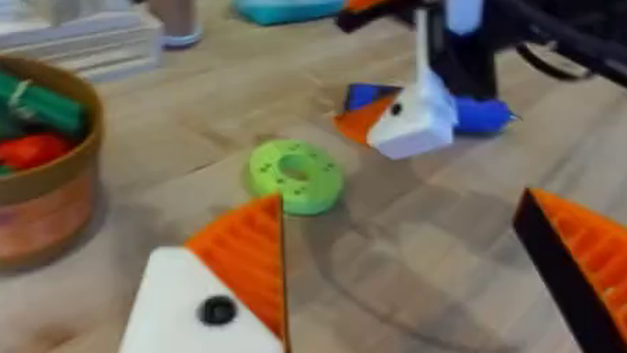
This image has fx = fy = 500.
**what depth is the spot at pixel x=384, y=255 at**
0.441m.

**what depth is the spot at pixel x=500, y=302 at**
0.437m.

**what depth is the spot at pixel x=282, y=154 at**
0.478m.

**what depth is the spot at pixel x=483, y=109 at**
0.618m.

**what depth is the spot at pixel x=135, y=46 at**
0.543m.

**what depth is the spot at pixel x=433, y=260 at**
0.453m.

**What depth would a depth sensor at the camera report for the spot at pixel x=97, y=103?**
Roughly 0.341m from the viewpoint.

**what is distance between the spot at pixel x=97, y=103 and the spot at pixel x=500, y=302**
About 0.357m.

